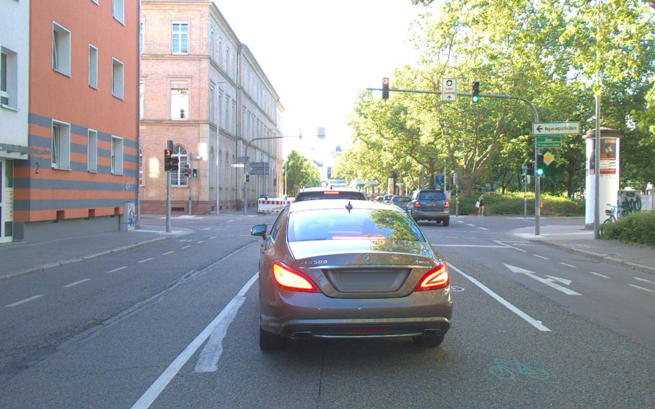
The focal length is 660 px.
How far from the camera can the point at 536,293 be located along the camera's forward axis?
34.3ft

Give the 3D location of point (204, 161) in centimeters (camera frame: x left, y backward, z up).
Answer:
(819, -4441, 275)

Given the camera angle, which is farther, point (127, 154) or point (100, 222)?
point (127, 154)

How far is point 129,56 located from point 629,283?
20902mm

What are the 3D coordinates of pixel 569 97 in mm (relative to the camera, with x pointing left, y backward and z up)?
(-16784, -44955, 7099)

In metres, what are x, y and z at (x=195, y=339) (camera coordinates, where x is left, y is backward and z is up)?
(1.42, -7.20, -1.38)

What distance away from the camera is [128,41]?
26186 millimetres

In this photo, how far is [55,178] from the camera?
64.3 feet

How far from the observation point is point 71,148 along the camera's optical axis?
20.8 m

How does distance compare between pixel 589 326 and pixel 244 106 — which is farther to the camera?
pixel 244 106

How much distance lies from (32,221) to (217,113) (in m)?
27.2

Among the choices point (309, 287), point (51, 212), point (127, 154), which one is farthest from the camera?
point (127, 154)

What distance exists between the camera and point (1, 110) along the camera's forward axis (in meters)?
16.6

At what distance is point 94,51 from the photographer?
75.2ft

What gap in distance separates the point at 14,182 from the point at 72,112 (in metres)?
3.47

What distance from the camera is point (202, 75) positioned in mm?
44341

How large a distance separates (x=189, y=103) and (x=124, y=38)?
19083mm

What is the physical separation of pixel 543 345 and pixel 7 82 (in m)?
15.7

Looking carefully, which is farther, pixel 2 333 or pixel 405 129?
pixel 405 129

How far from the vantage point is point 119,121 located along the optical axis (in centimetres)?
2518

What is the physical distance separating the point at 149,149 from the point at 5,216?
27.3 metres

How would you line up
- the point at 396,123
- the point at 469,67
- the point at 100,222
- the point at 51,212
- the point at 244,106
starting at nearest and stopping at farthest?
the point at 51,212
the point at 100,222
the point at 469,67
the point at 244,106
the point at 396,123

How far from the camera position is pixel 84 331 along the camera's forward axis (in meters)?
7.84
